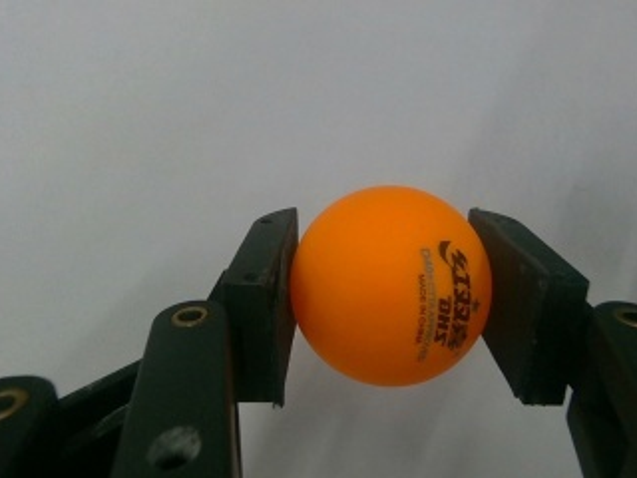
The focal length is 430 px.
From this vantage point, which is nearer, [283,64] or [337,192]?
[337,192]

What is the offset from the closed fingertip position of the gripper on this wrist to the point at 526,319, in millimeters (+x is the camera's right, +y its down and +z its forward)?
(22, 12, -36)

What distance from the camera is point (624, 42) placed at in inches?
8.87

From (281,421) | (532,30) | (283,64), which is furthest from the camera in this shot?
(532,30)

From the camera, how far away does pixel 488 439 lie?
132 mm

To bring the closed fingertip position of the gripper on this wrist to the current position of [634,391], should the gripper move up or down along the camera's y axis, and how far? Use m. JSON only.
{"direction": "down", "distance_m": 0.018}

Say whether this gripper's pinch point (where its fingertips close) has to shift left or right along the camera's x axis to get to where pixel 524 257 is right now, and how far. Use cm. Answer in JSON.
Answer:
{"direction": "right", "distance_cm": 2.3}

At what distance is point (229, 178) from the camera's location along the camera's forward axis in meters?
0.169

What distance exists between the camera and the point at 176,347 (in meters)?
0.065

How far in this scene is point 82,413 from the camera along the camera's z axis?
2.59 inches

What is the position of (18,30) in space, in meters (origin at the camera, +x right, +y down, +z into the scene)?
(-0.132, -0.092, 0.196)

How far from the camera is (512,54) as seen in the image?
8.42 inches

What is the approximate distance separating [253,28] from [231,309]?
0.572ft

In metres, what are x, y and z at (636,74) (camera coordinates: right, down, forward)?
(0.164, -0.085, 0.214)

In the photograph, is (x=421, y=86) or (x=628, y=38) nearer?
(x=421, y=86)

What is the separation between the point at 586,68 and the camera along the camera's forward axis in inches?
8.40

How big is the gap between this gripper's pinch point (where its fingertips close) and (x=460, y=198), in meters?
0.077

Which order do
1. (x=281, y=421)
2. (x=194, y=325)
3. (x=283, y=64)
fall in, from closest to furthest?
(x=194, y=325)
(x=281, y=421)
(x=283, y=64)

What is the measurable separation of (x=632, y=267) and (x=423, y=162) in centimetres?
9.2

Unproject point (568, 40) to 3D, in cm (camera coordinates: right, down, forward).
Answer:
(13.3, -10.5, 22.2)

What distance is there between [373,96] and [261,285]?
144 millimetres

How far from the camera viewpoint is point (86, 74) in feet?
0.614

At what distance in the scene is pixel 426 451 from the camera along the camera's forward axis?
5.08 inches

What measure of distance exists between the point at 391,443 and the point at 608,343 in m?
0.084

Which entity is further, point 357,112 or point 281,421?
point 357,112

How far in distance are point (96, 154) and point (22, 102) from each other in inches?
1.63

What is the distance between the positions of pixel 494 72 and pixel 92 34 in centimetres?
18.8
